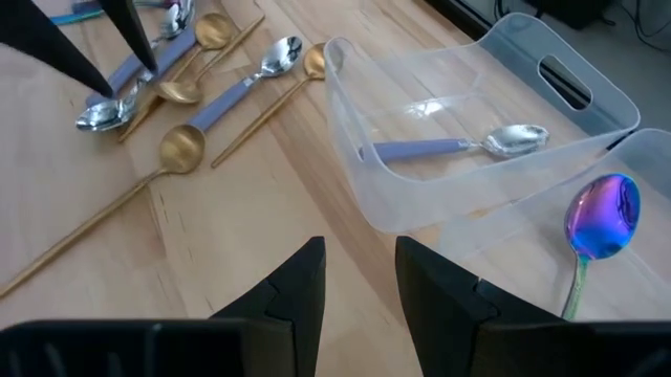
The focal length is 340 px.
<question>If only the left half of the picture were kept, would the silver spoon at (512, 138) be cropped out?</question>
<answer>Yes</answer>
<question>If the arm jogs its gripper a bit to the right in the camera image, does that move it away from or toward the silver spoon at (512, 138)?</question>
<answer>Toward</answer>
